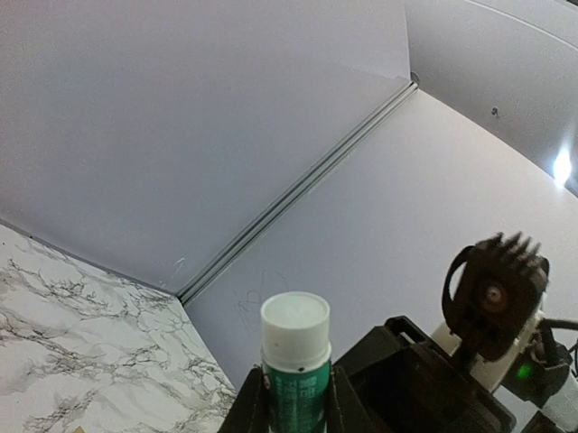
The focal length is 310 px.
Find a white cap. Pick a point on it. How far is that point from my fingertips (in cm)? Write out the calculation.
Where the fingertips would meet: pixel (297, 381), depth: about 9.3 cm
White cap: pixel (293, 316), depth: about 7.2 cm
Ahead = object depth - fingertip depth = 7.2 - 9.3 = -2.1 cm
Right of the fingertips: about -0.1 cm
Down from the fingertips: about -3.0 cm
Total distance = sqrt(ahead^2 + right^2 + down^2) = sqrt((-2.1)^2 + (-0.1)^2 + (-3.0)^2) = 3.7 cm
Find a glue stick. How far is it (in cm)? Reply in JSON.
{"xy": [295, 349], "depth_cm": 6.9}
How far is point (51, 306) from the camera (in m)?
0.330
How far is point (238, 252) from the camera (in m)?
0.814
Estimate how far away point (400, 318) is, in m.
0.172
